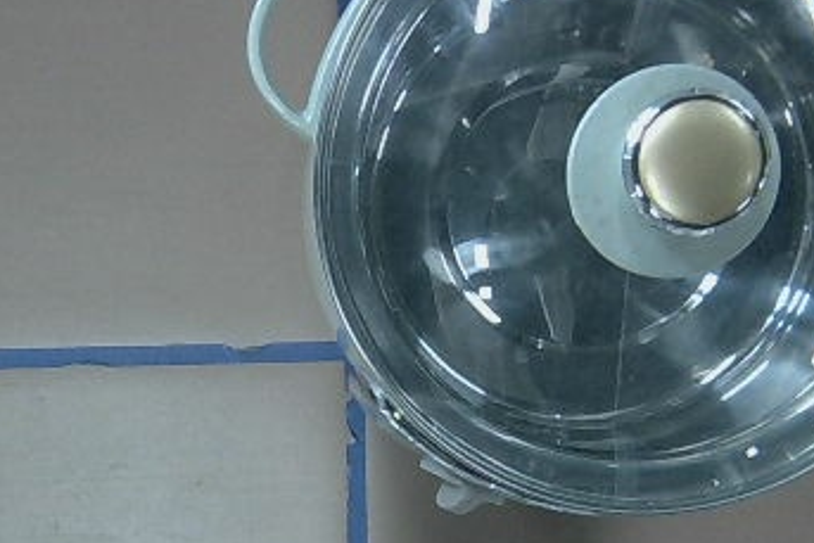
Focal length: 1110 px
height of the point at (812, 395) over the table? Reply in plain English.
It's 4.8 in up.
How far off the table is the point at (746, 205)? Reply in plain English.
It's 7.6 in up.
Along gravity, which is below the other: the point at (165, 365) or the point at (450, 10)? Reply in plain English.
The point at (165, 365) is lower.
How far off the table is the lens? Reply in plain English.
The camera is at 21.3 in.
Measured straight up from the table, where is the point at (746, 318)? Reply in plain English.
It's 3.5 in up.
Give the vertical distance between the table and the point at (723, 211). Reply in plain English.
Its height is 7.7 in.
